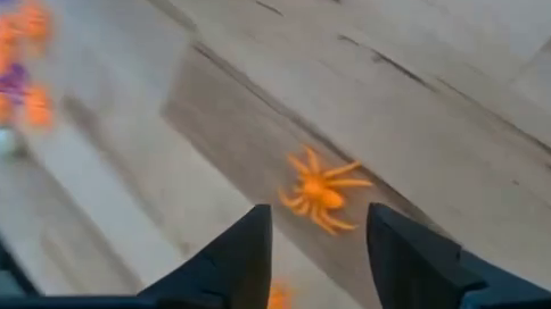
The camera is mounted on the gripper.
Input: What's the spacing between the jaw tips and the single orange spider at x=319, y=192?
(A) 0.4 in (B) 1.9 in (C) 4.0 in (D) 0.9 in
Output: D
